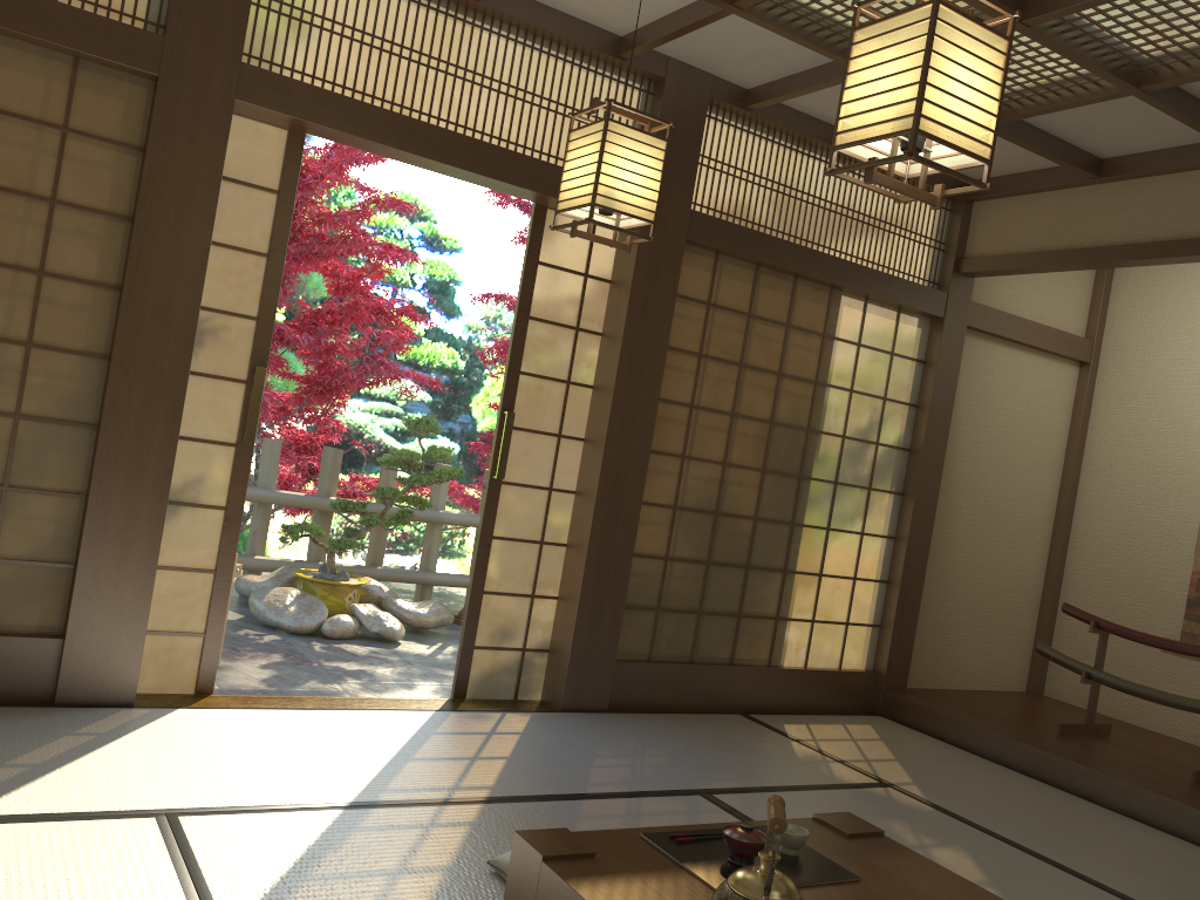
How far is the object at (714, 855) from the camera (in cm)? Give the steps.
Edge pixels: (646, 841), (859, 878)
True span ≈ 48.4 cm
Apparent span = √((859 - 646)² + (878 - 841)²) = 216 px
Focal length ≈ 1040 px
Distance = focal length × true span / apparent span = 1040 × 48.4 / 216 = 233.0 cm
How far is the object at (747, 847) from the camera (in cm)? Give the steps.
Edge pixels: (723, 838), (766, 838)
True span ≈ 9.4 cm
Apparent span = 766 - 723 = 43 px
Distance = focal length × true span / apparent span = 1040 × 9.4 / 43 = 227.3 cm
